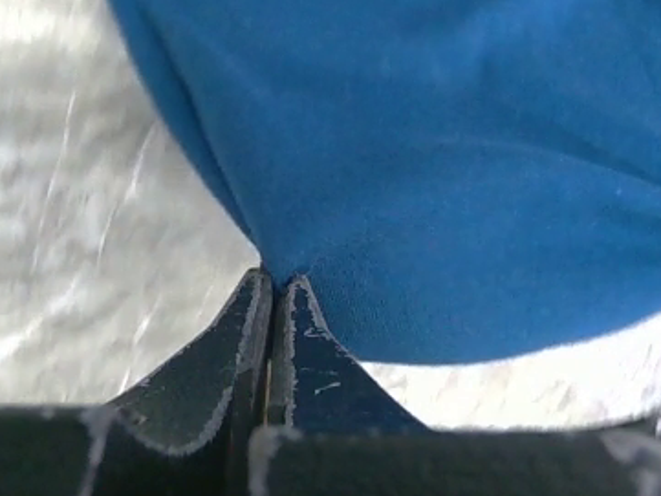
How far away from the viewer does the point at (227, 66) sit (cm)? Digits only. 23
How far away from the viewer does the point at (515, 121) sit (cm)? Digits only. 26
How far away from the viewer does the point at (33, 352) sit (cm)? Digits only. 27
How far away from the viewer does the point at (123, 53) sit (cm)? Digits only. 25
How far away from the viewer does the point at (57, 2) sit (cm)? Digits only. 23
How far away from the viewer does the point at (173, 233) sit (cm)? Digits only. 28
